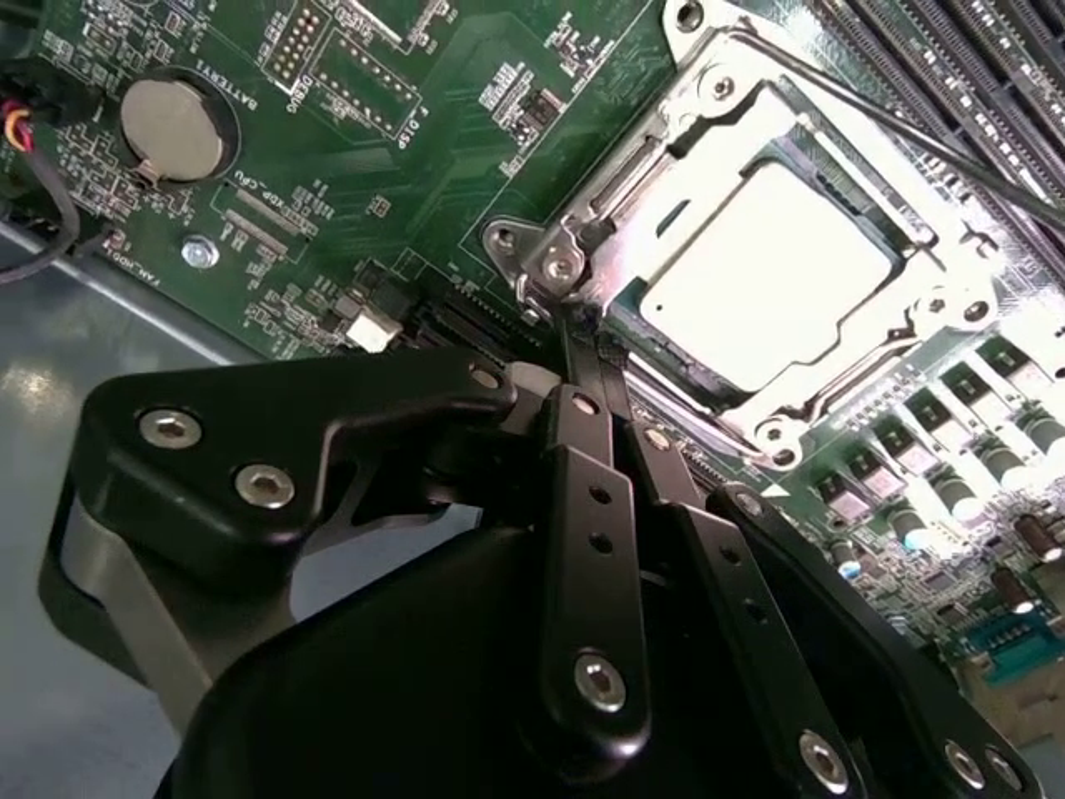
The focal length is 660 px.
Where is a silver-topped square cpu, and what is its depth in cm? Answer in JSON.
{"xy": [766, 268], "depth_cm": 13.9}
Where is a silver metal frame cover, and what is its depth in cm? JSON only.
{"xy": [666, 200], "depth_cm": 13.2}
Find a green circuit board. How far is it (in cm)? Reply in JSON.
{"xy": [418, 150], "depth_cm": 13.6}
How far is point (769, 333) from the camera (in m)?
0.147
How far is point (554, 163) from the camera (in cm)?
13.6
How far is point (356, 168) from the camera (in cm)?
13.8
